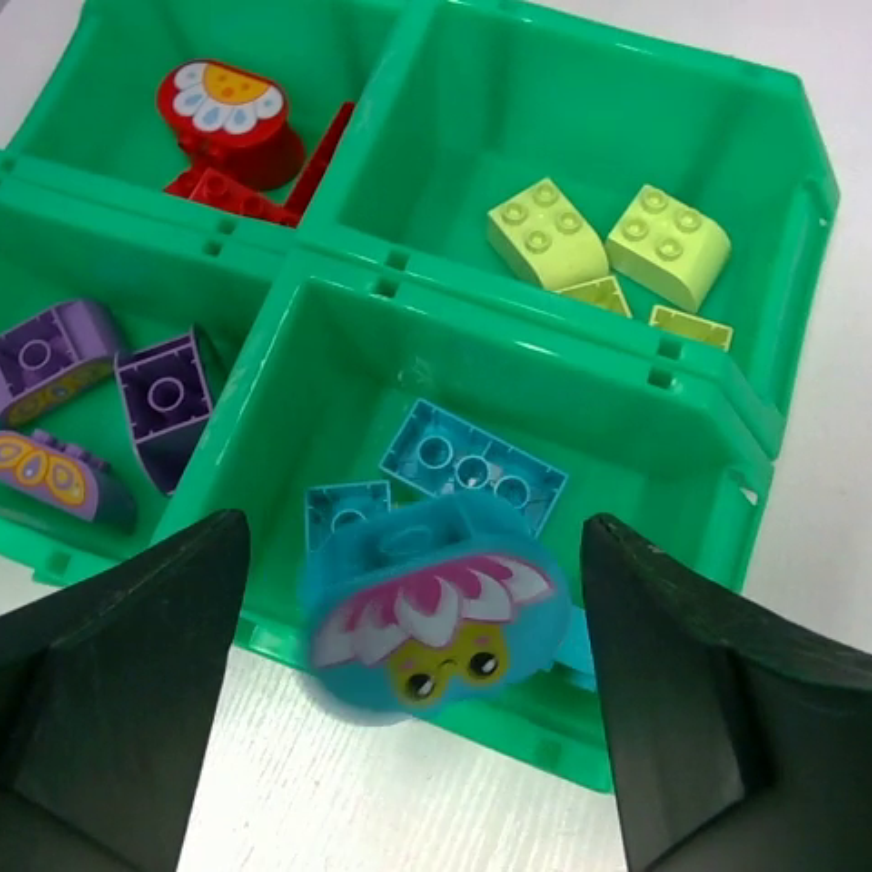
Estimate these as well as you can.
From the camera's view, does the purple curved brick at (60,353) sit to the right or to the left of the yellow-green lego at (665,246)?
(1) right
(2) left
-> 2
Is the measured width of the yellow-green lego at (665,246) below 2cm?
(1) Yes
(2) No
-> 2
